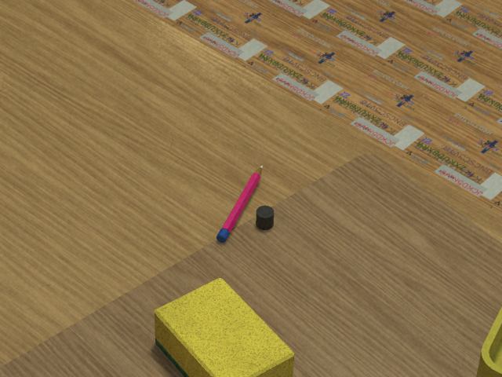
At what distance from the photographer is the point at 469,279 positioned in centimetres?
116.9

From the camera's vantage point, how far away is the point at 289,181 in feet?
4.123

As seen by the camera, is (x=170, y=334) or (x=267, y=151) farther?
(x=267, y=151)

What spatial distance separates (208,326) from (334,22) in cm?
176.0

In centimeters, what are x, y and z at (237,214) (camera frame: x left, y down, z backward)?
(1.2, 2.3, -121.1)

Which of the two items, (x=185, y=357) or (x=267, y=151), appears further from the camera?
(x=267, y=151)

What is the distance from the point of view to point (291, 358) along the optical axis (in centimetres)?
105.4

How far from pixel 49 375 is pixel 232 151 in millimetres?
302

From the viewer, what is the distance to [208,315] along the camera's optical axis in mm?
1080

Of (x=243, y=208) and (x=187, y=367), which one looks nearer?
(x=187, y=367)

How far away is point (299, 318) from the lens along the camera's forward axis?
44.57 inches

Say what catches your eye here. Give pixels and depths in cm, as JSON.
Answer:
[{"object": "cap", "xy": [264, 217], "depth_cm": 119.7}]

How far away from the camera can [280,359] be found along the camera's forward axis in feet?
3.441

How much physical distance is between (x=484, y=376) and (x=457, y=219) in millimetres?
193

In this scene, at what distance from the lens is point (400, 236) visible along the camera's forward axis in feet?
3.952

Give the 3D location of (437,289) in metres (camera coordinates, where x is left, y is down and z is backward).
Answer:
(-0.154, 0.083, -1.159)

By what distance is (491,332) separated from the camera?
1.083 metres
